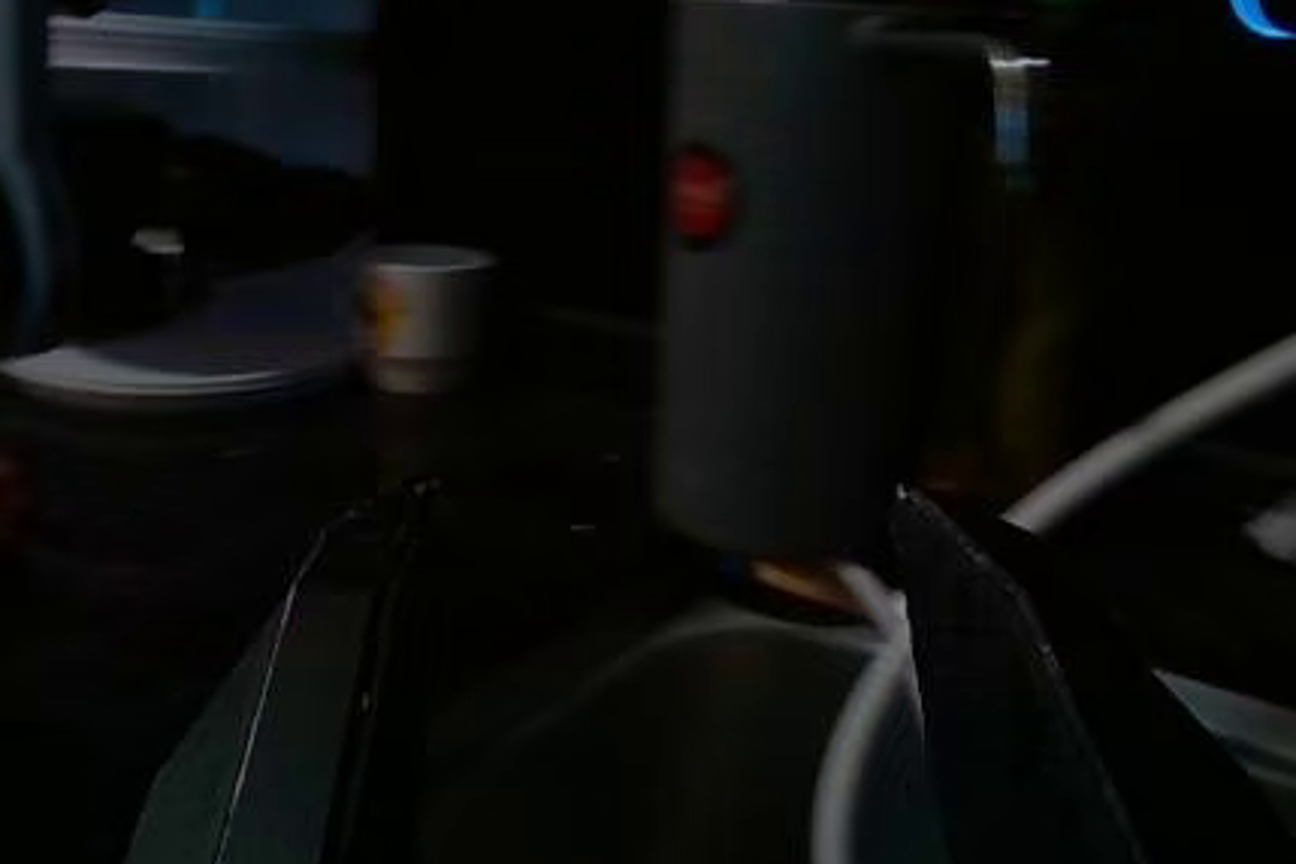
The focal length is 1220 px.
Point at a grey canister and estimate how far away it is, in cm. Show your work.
Pixel: (829, 128)
Edge pixels: (814, 558), (832, 3)
Size in the image = √((832 - 814)² + (558 - 3)²) = 555 px
Real size ≈ 23.6 cm
Distance from the camera = focal length · real size / size in the image = 1220 · 23.6 / 555 = 51.9 cm
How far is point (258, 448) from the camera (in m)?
0.64
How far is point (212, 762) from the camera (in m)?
0.07
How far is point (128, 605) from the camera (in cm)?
47.0
